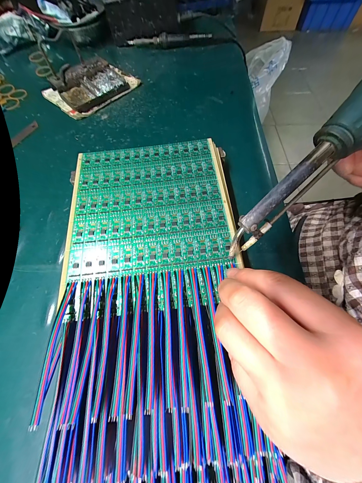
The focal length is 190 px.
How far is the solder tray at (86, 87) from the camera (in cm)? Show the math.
Endpoints: (41, 93), (140, 81)
True size ≈ 18.2 cm
Size in the image = √((140 − 41)² + (93 − 81)²) = 100 px
Distance = focal length × true size ÷ size in the image = 190 × 18.2 ÷ 100 = 34.6 cm
